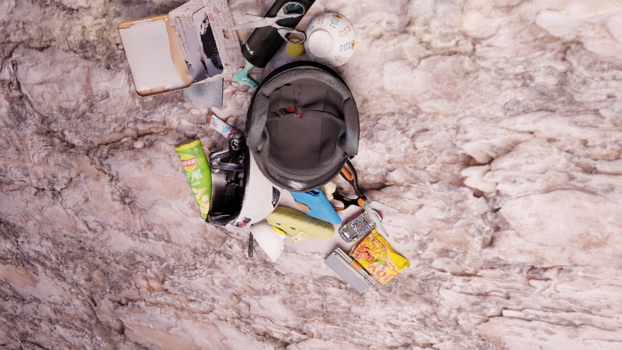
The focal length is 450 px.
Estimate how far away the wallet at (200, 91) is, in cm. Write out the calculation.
Edge pixels: (182, 93), (222, 93)
Actual size across the view ~ 10.3 cm
Size in the image = 222 - 182 = 40 px
Distance from the camera = focal length * actual size / size in the image = 450 * 10.3 / 40 = 115.9 cm
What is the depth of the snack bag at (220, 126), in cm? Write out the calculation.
Edge pixels: (208, 112), (236, 133)
Actual size across the view ~ 9.3 cm
Size in the image = sqrt((236 - 208)**2 + (133 - 112)**2) = 35 px
Distance from the camera = focal length * actual size / size in the image = 450 * 9.3 / 35 = 119.6 cm
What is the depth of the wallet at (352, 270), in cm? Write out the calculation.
Edge pixels: (330, 253), (370, 287)
Actual size across the view ~ 13.5 cm
Size in the image = sqrt((370 - 330)**2 + (287 - 253)**2) = 52 px
Distance from the camera = focal length * actual size / size in the image = 450 * 13.5 / 52 = 116.8 cm
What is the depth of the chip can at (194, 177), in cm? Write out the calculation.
Edge pixels: (177, 144), (205, 218)
Actual size across the view ~ 22.0 cm
Size in the image = sqrt((205 - 177)**2 + (218 - 144)**2) = 79 px
Distance from the camera = focal length * actual size / size in the image = 450 * 22.0 / 79 = 125.3 cm
